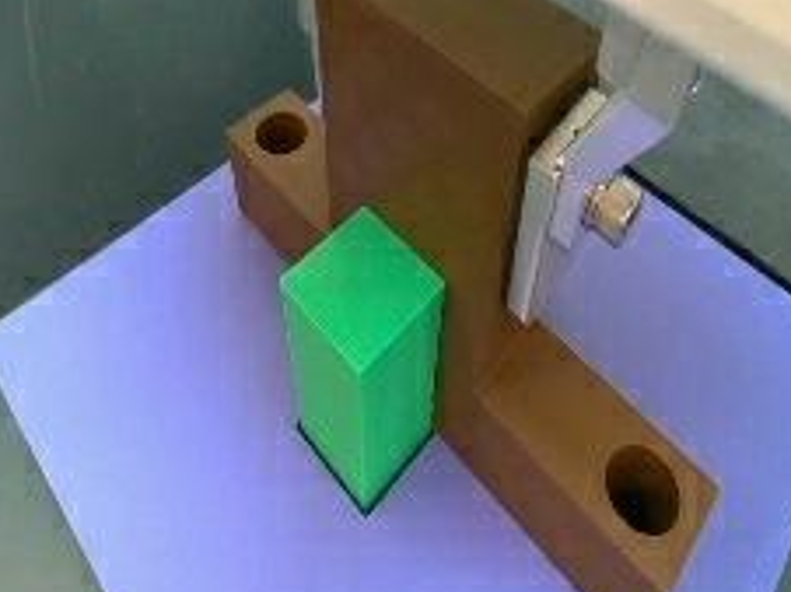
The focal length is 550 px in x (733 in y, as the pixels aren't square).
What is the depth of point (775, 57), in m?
0.064
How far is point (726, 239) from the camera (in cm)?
30.0
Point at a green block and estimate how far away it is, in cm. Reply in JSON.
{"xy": [362, 348], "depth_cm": 12.7}
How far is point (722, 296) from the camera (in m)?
0.213
